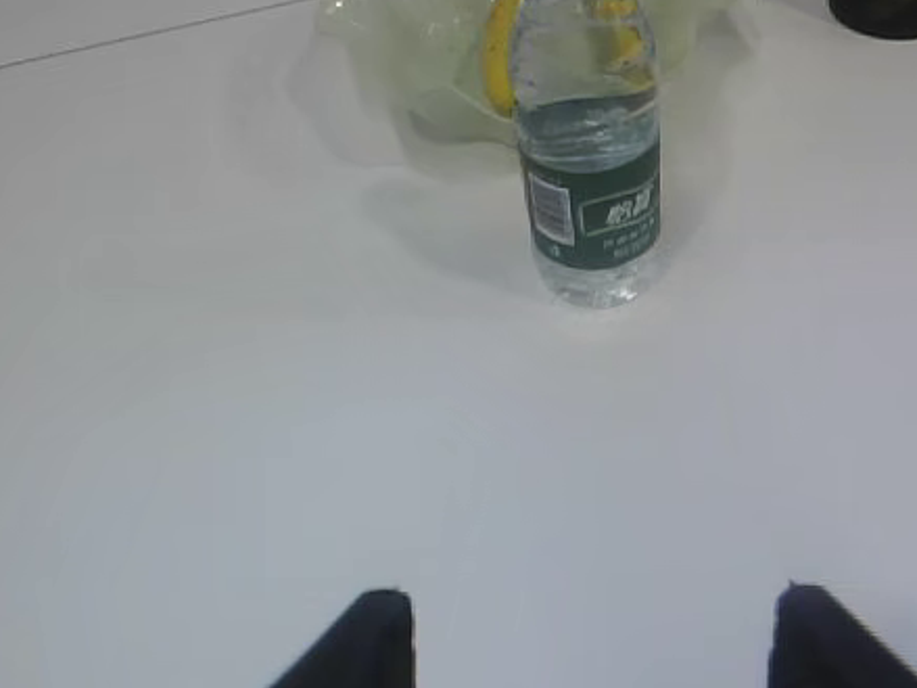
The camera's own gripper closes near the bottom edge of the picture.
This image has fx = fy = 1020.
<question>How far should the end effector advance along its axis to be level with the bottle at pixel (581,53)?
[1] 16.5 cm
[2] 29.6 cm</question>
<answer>2</answer>
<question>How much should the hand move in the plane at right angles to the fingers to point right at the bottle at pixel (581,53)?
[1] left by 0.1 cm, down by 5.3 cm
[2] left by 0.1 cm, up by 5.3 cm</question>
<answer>2</answer>
